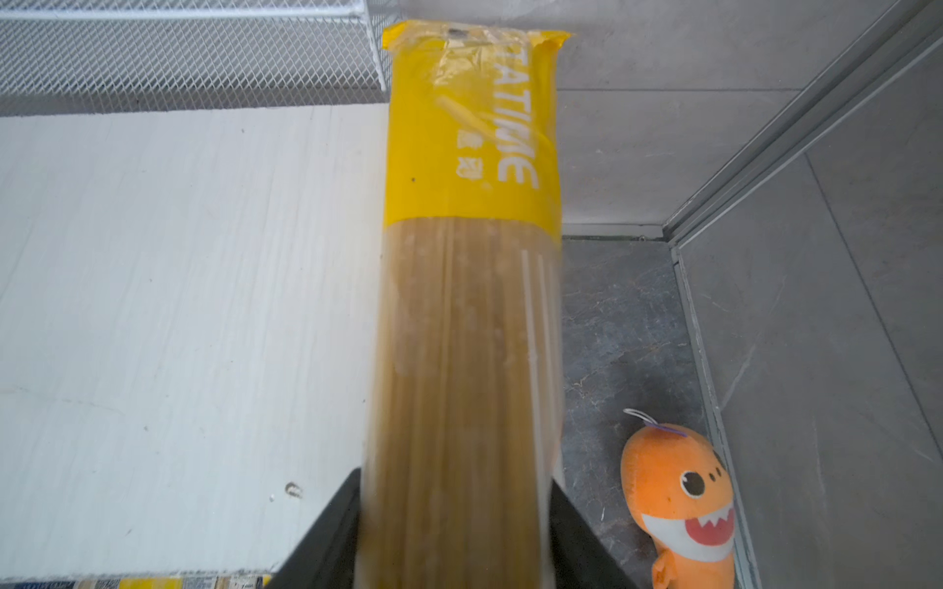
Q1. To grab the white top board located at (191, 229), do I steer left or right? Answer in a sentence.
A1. With respect to the fingers, the white top board located at (191, 229) is located on the left.

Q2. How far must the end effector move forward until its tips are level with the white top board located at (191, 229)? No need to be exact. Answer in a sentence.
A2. The approach-axis offset between the TCP and the white top board located at (191, 229) is 9 centimetres.

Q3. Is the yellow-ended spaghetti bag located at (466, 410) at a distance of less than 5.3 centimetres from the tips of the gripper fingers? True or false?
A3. true

